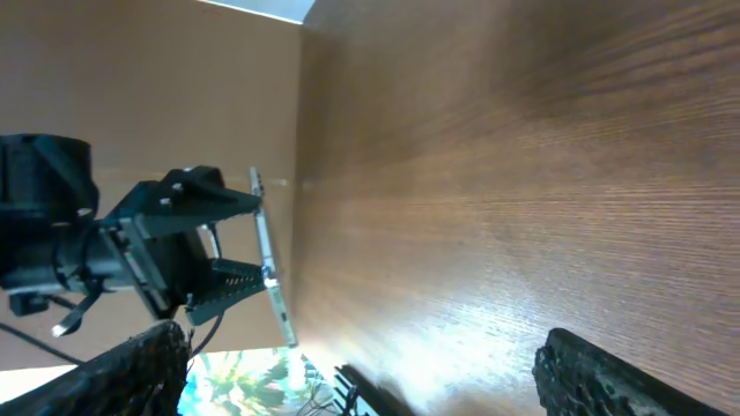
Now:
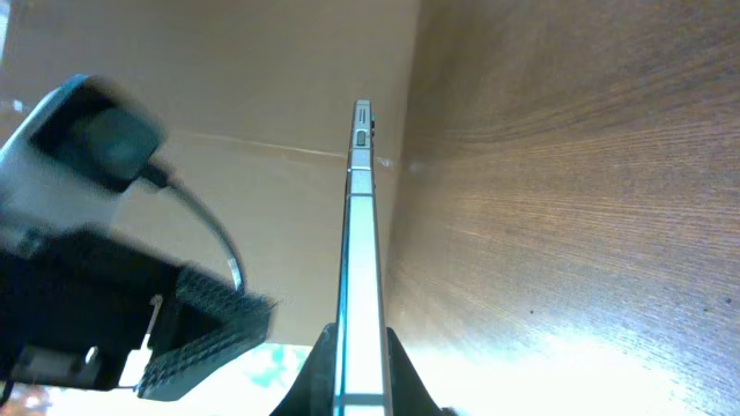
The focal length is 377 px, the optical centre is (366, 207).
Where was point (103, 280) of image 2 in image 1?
moved
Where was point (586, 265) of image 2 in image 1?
[408, 239]
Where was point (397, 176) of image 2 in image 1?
[293, 194]
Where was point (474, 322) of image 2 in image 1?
[355, 295]
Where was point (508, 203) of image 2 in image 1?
[368, 207]
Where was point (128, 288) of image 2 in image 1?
moved
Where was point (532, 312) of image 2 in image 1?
[386, 277]
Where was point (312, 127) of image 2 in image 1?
[214, 156]
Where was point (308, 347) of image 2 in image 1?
[225, 353]
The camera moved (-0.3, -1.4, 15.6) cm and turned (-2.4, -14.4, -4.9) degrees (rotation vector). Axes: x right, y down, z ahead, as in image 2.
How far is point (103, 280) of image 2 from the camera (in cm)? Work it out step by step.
Same point in image 1: it moved, so can't triangulate
Estimated depth: about 17.0 cm
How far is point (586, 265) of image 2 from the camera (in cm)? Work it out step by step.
Same point in image 1: (408, 239)
Lens distortion: small
Corrected for the turn = (408, 239) rotated by (2.4, 14.4, 4.9) degrees = (506, 232)
Parallax in x = 506 - 586 = -80 px
Pixels from centre = 506 - 366 = 140 px
Depth = (focal length * move right - pixels from centre * move ahead) / parallax = (377 * (-0.3) - 140 * 15.6) / (-80) = (-113.1 - 2184) / (-80) = -2297.1 / (-80) = 28.7 cm
